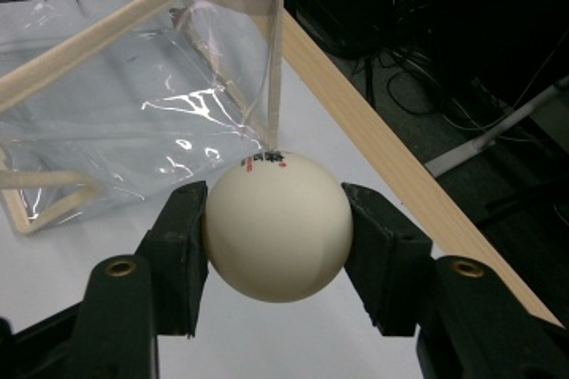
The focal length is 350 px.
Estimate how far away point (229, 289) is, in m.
0.288
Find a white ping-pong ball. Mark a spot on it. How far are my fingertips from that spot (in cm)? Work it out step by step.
Where the fingertips would meet: pixel (272, 210), depth: about 11.2 cm
White ping-pong ball: pixel (276, 218), depth: about 7.9 cm
Ahead = object depth - fingertip depth = 7.9 - 11.2 = -3.3 cm
Right of the fingertips: about -0.2 cm
Down from the fingertips: about 0.0 cm
Distance = sqrt(ahead^2 + right^2 + down^2) = sqrt((-3.3)^2 + (-0.2)^2 + 0.0^2) = 3.3 cm
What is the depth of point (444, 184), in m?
1.348
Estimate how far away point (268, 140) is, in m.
0.365
